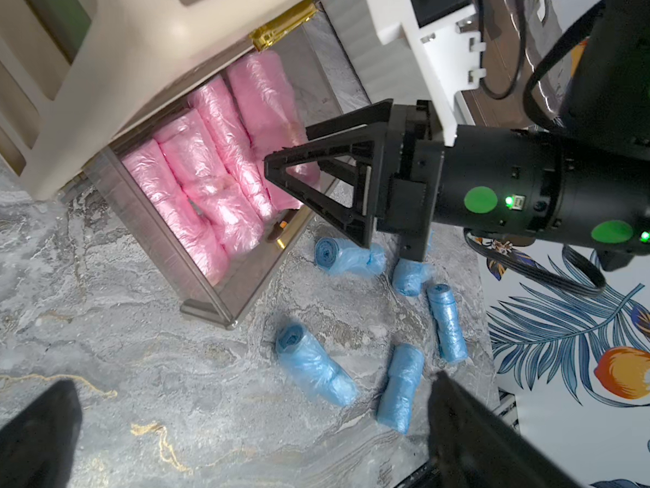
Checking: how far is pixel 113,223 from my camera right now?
About 11.4 in
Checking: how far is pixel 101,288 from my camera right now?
About 11.1 in
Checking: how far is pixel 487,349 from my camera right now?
About 31.8 in
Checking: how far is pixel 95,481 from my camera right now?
About 11.0 in
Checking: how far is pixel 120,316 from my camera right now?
About 11.6 in
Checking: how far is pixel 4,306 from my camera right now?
About 9.2 in
